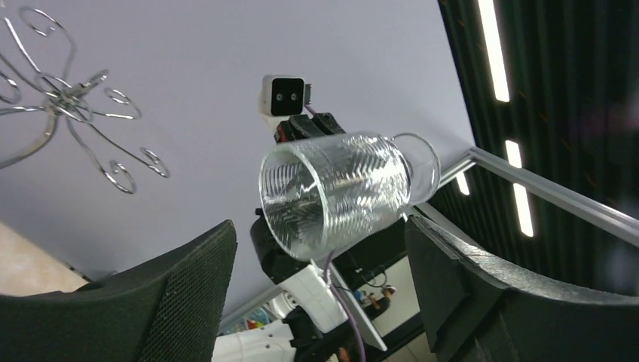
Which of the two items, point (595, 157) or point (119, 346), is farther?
point (595, 157)

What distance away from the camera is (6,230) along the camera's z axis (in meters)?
0.555

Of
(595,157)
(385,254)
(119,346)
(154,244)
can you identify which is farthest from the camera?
(595,157)

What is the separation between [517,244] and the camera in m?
3.396

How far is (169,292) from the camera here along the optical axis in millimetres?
80

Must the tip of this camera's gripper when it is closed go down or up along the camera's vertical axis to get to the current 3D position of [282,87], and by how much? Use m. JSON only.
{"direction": "up", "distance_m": 0.118}

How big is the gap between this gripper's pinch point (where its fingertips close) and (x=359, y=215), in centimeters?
5.5

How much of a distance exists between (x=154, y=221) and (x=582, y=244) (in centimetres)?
304.9

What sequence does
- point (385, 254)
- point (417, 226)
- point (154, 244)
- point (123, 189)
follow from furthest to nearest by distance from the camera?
point (385, 254), point (154, 244), point (123, 189), point (417, 226)

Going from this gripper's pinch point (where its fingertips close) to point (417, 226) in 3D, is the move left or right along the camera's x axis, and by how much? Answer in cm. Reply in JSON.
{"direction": "right", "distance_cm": 3.7}

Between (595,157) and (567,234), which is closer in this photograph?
(595,157)

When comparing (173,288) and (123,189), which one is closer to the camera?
(173,288)

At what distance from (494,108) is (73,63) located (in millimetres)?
2644

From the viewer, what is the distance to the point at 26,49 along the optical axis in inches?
20.61

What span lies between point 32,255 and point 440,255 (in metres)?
0.732

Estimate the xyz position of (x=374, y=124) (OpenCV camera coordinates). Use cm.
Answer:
(12.0, -13.5, 78.3)

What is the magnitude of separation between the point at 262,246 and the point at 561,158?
245.6cm

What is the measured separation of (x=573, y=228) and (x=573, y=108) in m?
1.136

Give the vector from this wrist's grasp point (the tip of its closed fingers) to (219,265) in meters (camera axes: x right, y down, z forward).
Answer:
(-0.038, 0.011, -0.031)

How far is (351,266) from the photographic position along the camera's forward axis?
1.004 meters

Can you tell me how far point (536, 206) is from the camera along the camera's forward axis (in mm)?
2800

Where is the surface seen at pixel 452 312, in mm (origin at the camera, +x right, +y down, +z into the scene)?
(37, 38, 95)

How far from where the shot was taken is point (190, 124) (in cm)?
65.2

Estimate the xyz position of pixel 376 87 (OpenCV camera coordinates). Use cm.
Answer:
(11.7, -21.2, 74.1)

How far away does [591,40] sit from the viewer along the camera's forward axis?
159.7cm

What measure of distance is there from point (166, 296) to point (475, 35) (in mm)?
2656

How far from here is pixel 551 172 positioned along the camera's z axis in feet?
7.683
